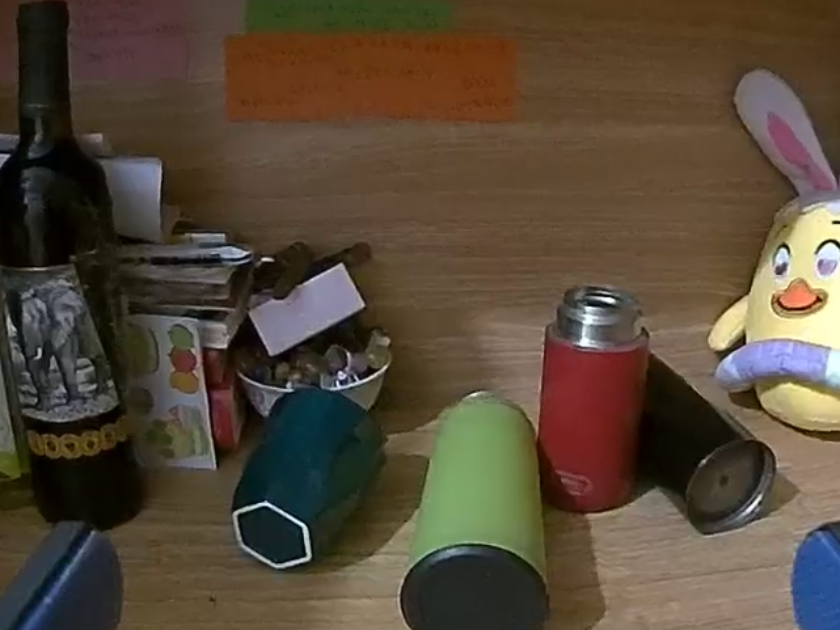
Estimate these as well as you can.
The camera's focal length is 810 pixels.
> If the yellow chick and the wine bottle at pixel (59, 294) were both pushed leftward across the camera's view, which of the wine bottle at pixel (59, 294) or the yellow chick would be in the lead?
the wine bottle
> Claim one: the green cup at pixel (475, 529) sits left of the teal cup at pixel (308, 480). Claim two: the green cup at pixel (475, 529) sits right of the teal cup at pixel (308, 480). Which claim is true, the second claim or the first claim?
the second claim
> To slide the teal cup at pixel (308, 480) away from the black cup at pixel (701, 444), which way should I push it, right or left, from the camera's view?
left
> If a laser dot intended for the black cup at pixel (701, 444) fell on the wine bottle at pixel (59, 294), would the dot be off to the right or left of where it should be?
left
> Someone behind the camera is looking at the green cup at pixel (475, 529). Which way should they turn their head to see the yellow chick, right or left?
right
